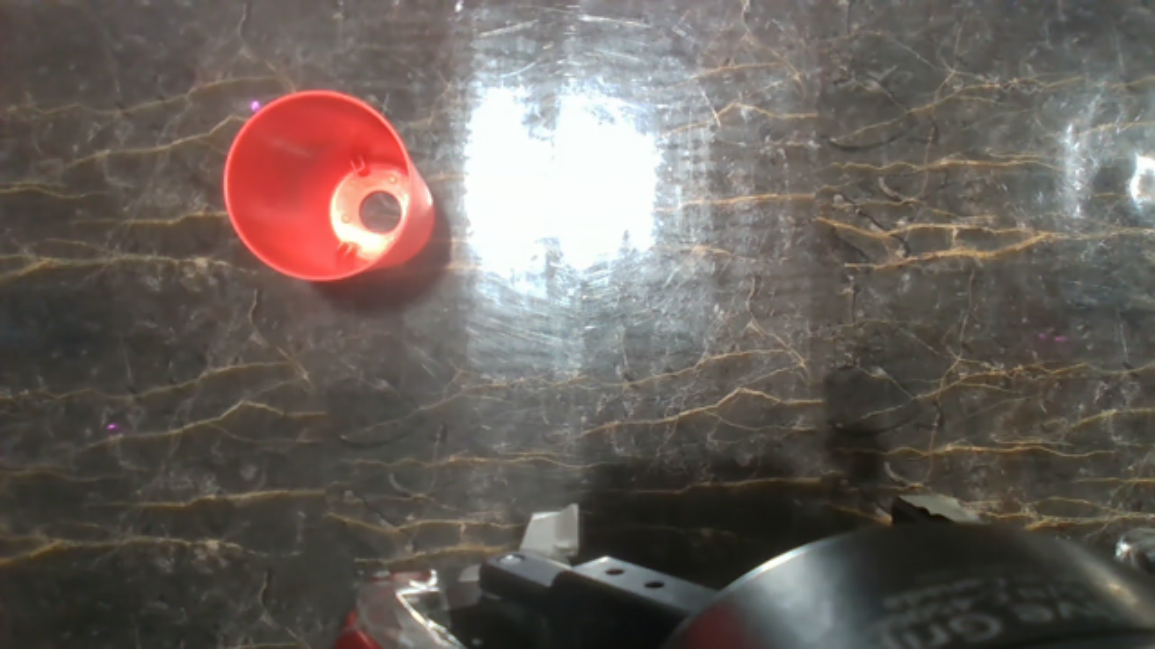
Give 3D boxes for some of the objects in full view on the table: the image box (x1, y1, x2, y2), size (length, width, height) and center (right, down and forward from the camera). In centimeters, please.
red plastic cup: [224, 90, 435, 281], [7.4, 7.1, 9.0], [-10.5, -5.9, 38.0] cm

